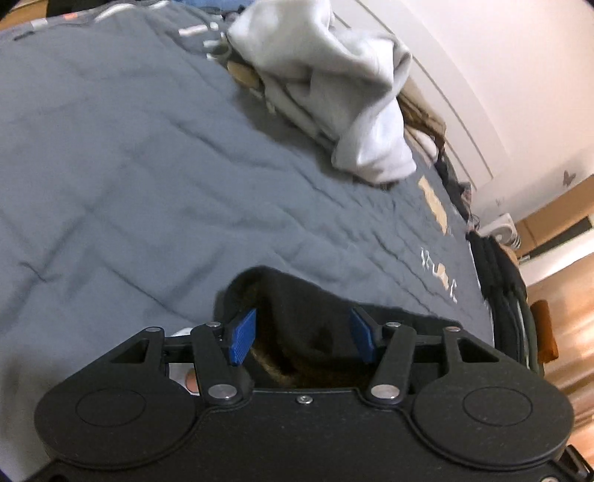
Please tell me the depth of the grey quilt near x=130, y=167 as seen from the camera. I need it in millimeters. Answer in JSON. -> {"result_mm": 165}
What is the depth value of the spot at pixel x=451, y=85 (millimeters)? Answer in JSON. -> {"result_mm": 1255}
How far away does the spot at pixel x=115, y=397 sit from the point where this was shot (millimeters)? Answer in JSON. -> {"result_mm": 49}
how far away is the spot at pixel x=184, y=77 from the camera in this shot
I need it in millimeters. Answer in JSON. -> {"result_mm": 243}
